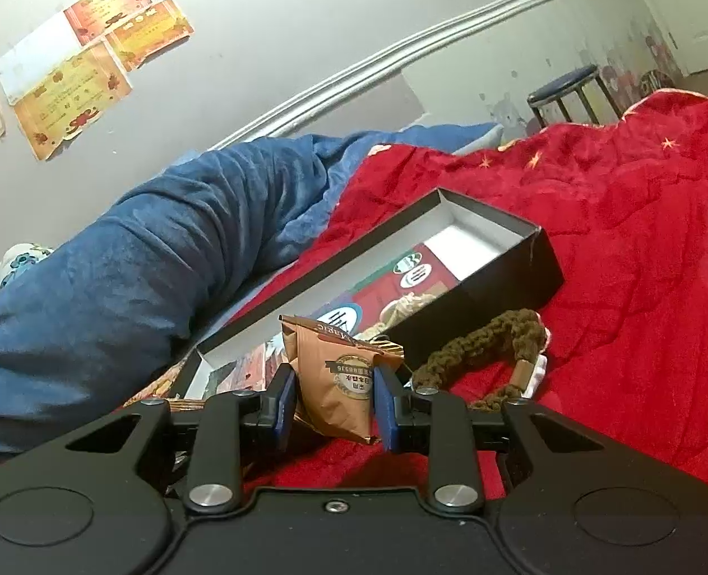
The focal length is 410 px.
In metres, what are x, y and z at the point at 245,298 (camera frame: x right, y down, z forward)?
(-0.205, 0.022, 0.774)

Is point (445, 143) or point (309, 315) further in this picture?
point (445, 143)

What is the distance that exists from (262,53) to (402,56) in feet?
1.61

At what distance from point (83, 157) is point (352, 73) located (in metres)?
0.92

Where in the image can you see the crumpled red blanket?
(662, 284)

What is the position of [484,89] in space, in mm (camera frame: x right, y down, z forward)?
(507, -752, 1425)

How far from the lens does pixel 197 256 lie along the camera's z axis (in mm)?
708

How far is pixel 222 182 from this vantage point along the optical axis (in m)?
0.74

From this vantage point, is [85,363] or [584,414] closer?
[584,414]

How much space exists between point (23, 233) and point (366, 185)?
110.8cm

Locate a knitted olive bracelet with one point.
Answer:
[489,351]

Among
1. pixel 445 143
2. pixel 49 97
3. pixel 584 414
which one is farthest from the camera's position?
pixel 49 97

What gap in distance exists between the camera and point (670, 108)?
295 millimetres

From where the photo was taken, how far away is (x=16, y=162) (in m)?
0.97

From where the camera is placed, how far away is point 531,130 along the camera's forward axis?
1.50 metres

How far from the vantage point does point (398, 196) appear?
0.65m

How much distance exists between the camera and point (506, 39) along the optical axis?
1.44 metres

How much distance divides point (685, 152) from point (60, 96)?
4.955ft

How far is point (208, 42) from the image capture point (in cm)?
112.6
